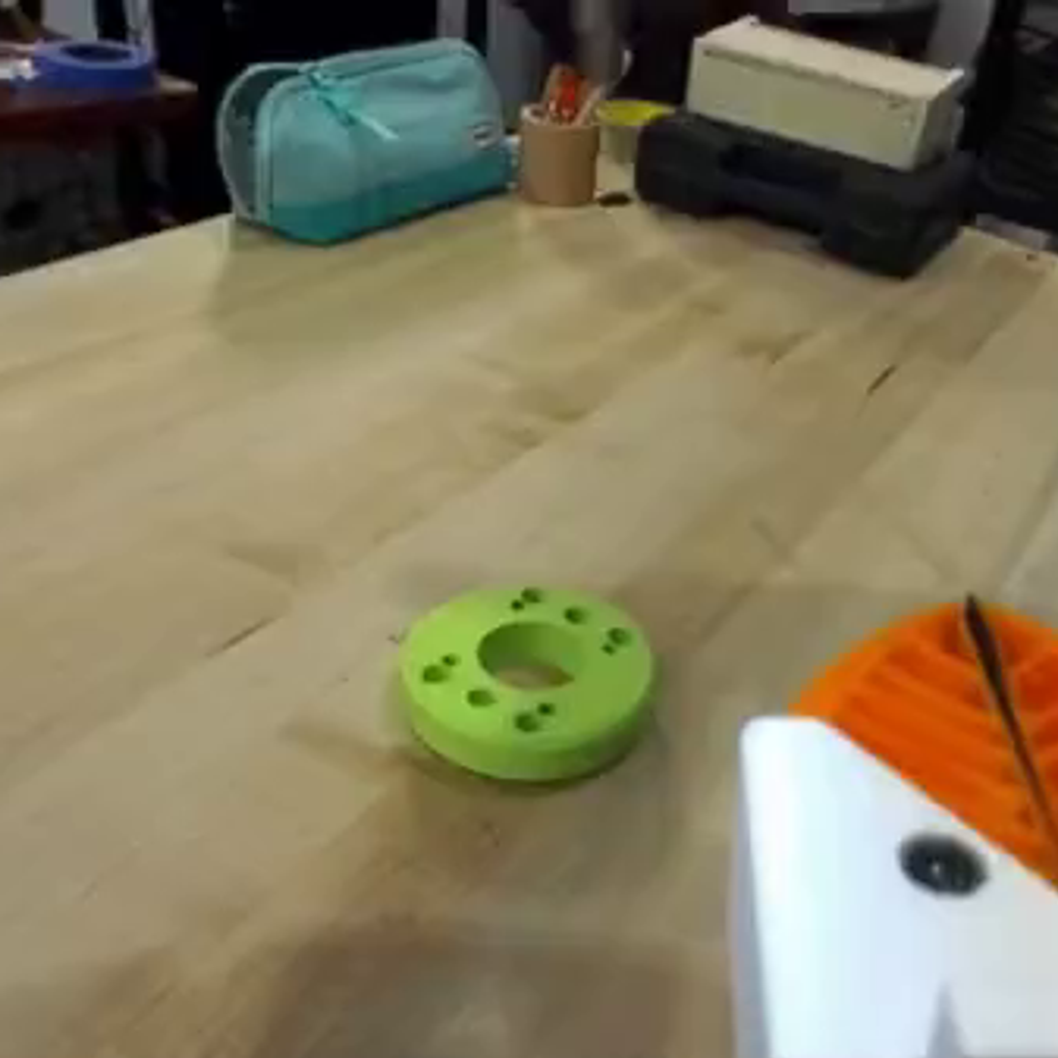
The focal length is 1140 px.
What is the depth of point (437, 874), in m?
0.348
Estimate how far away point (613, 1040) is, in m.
0.312
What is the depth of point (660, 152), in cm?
87.9
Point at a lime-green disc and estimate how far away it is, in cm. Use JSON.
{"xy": [529, 670], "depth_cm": 42.3}
